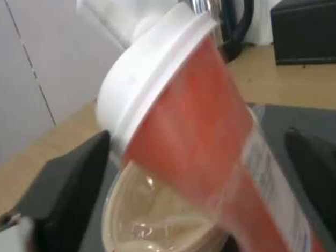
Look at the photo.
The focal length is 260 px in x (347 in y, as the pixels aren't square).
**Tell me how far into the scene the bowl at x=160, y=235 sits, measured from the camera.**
Looks like 23cm.

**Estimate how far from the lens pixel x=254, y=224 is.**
13cm, roughly.

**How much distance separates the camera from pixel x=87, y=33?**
Pixel x=87, y=33 sits about 123cm away.

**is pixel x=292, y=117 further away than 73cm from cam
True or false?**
false

